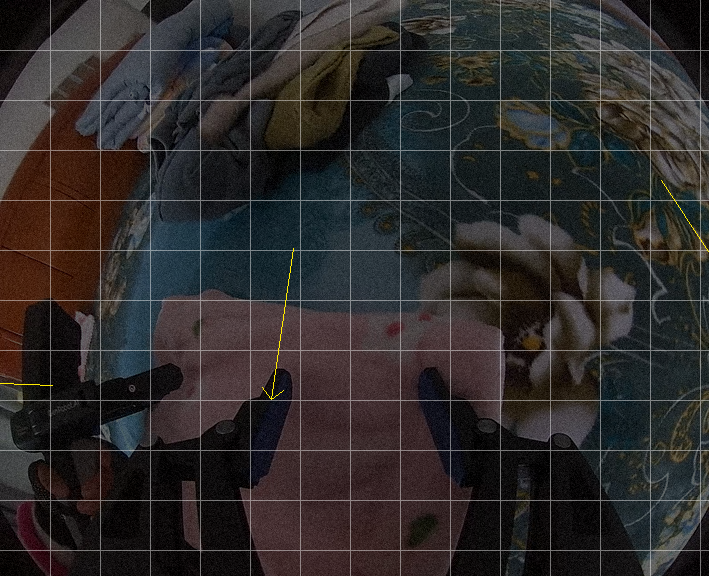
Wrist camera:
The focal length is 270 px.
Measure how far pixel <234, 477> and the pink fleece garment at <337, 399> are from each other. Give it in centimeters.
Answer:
7.7
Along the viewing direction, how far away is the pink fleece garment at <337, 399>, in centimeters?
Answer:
13.3
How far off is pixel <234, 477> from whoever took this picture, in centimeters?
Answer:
6.1
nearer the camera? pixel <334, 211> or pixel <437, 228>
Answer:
pixel <437, 228>
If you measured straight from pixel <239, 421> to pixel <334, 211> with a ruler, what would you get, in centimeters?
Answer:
19.6
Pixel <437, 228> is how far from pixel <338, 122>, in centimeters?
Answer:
13.7
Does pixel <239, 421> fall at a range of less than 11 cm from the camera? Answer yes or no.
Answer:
yes
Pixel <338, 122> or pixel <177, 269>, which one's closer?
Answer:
pixel <338, 122>
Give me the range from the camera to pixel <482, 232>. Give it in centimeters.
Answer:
17.3
